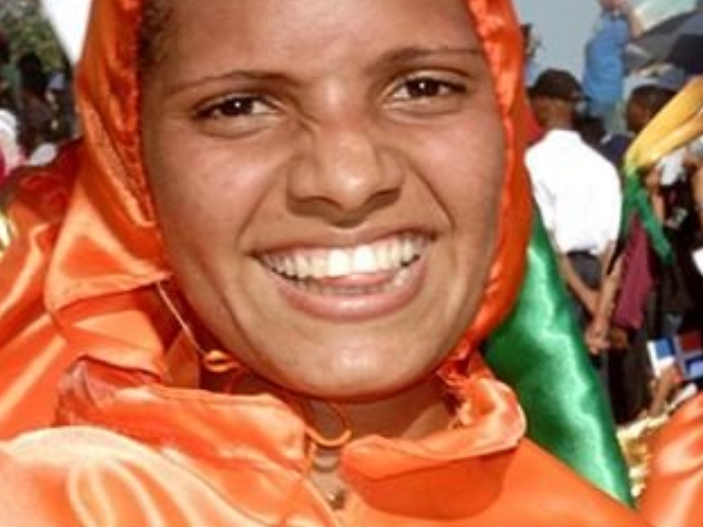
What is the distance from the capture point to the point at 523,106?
282 centimetres

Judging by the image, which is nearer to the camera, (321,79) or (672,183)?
(321,79)

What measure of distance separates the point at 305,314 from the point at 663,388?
7822mm

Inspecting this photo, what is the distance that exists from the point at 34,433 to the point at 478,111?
478mm

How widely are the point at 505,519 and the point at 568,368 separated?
34.2 inches

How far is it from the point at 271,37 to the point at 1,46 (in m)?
15.4

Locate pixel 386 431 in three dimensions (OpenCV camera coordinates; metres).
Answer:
(0.03, 0.15, 2.76)

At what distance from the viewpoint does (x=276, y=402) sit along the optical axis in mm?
2600

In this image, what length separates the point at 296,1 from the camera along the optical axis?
8.47ft

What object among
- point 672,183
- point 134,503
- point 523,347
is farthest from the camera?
point 672,183

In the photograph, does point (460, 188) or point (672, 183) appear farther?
point (672, 183)

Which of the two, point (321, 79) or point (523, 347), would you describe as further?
point (523, 347)

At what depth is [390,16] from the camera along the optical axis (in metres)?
2.60

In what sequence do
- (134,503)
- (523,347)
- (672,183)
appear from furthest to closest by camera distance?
(672,183) > (523,347) > (134,503)

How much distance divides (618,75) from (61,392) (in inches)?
467

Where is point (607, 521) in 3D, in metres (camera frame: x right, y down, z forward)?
(0.23, 0.23, 2.70)

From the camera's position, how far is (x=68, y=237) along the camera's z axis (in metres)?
2.89

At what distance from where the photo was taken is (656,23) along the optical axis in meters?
13.1

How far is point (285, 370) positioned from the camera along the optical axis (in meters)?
2.60

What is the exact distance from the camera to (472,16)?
2.71 meters

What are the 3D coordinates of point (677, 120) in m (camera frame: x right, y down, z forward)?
(0.45, -0.20, 4.25)

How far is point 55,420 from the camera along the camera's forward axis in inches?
116

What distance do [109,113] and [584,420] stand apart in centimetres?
89
